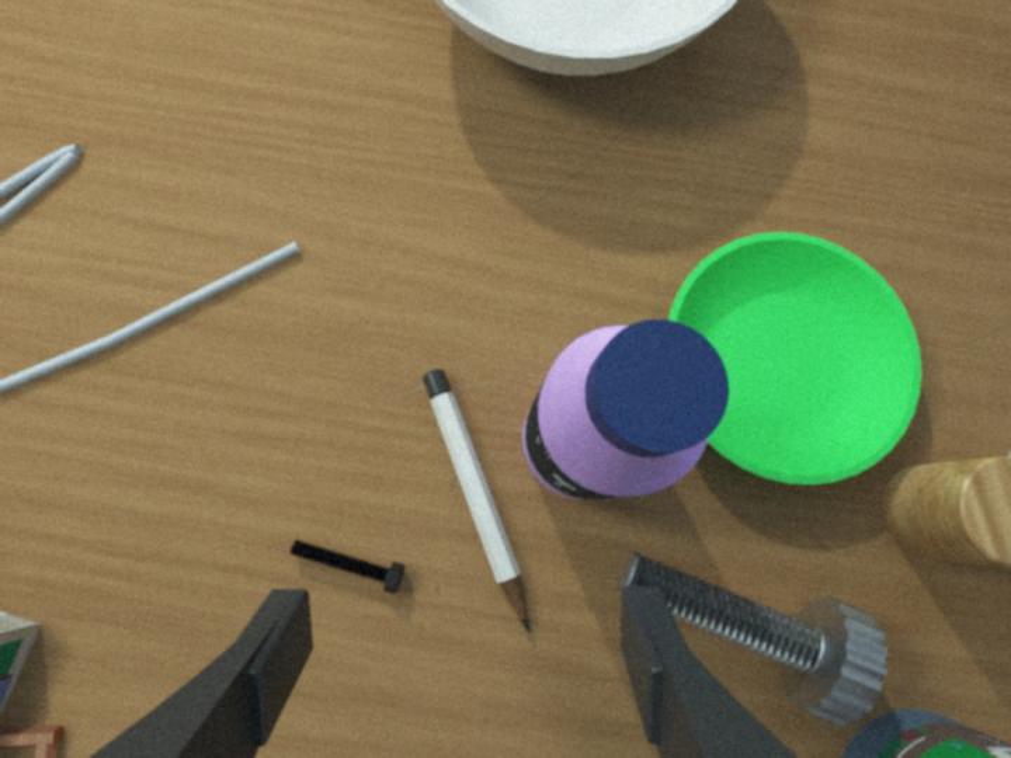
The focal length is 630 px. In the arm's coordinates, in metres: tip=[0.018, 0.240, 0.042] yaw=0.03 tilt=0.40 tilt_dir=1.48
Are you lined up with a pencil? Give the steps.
Pencil: at (476, 490)
Going straight down, the gripper lands at: (470, 576)
Error right in the picture: about 0.002 m
Error up in the picture: about 0.031 m
Picture right, in the arm's axes = (cos(yaw), sin(yaw)) = (cos(0.03), sin(0.03)) = (1.000, 0.030)
Picture up, in the arm's axes = (-sin(yaw), cos(yaw)) = (-0.030, 1.000)
Move = error right * picture right + error up * picture up = 0.002 * (1.000, 0.030) + 0.031 * (-0.030, 1.000) = (0.001, 0.031) m
Target = tip + move = (0.018, 0.240) + (0.001, 0.031) = (0.019, 0.271) m
Length of the move = sqrt(0.001^2 + 0.031^2) = 0.031 m
Lined up (within 0.02 m)? 0.031 >= 0.02, so no
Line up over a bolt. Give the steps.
Bolt: at (351, 564)
Going straight down, the gripper lands at: (470, 576)
Error right in the picture: about -0.042 m
Error up in the picture: about 0.005 m
Picture right, in the arm's axes = (cos(yaw), sin(yaw)) = (cos(0.03), sin(0.03)) = (1.000, 0.030)
Picture up, in the arm's axes = (-sin(yaw), cos(yaw)) = (-0.030, 1.000)
Move = error right * picture right + error up * picture up = -0.042 * (1.000, 0.030) + 0.005 * (-0.030, 1.000) = (-0.042, 0.004) m
Target = tip + move = (0.018, 0.240) + (-0.042, 0.004) = (-0.024, 0.244) m
Length of the move = sqrt((-0.042)^2 + 0.004^2) = 0.042 m
Lined up to begin with (within 0.02 m)? 0.042 >= 0.02, so no
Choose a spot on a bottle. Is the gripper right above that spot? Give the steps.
Bottle: at (625, 410)
Going straight down, the gripper lands at: (470, 576)
Error right in the picture: about 0.034 m
Error up in the picture: about 0.045 m
Picture right, in the arm's axes = (cos(yaw), sin(yaw)) = (cos(0.03), sin(0.03)) = (1.000, 0.030)
Picture up, in the arm's axes = (-sin(yaw), cos(yaw)) = (-0.030, 1.000)
Move = error right * picture right + error up * picture up = 0.034 * (1.000, 0.030) + 0.045 * (-0.030, 1.000) = (0.033, 0.046) m
Target = tip + move = (0.018, 0.240) + (0.033, 0.046) = (0.051, 0.286) m
Length of the move = sqrt(0.033^2 + 0.046^2) = 0.057 m
Lined up (within 0.02 m)? 0.057 >= 0.02, so no
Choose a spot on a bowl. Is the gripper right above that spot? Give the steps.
Bowl: at (803, 355)
Going straight down, the gripper lands at: (470, 576)
Error right in the picture: about 0.132 m
Error up in the picture: about 0.082 m
Picture right, in the arm's axes = (cos(yaw), sin(yaw)) = (cos(0.03), sin(0.03)) = (1.000, 0.030)
Picture up, in the arm's axes = (-sin(yaw), cos(yaw)) = (-0.030, 1.000)
Move = error right * picture right + error up * picture up = 0.132 * (1.000, 0.030) + 0.082 * (-0.030, 1.000) = (0.130, 0.086) m
Target = tip + move = (0.018, 0.240) + (0.130, 0.086) = (0.148, 0.326) m
Length of the move = sqrt(0.130^2 + 0.086^2) = 0.156 m
Lined up (within 0.02 m)? 0.156 >= 0.02, so no
